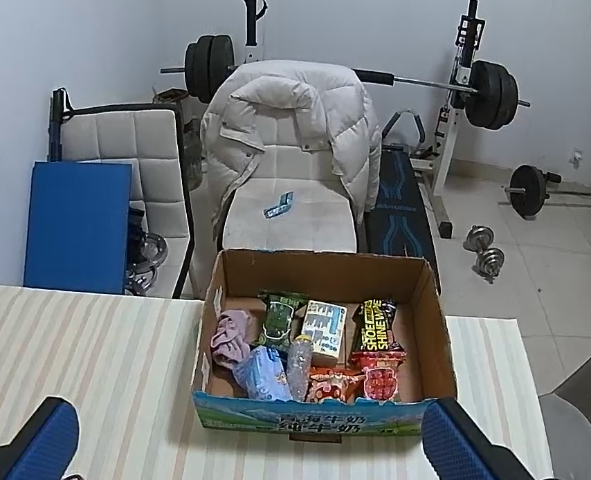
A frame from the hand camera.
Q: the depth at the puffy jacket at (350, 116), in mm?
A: 1346 millimeters
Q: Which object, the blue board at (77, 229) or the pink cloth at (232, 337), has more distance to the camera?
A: the blue board
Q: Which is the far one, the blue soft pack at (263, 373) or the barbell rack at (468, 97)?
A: the barbell rack
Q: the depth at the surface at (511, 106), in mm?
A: 1608 millimeters
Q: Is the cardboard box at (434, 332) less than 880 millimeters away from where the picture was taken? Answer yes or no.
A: yes
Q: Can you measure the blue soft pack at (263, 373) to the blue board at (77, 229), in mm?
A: 782 millimeters
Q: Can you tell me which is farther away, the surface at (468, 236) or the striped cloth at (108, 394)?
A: the surface at (468, 236)
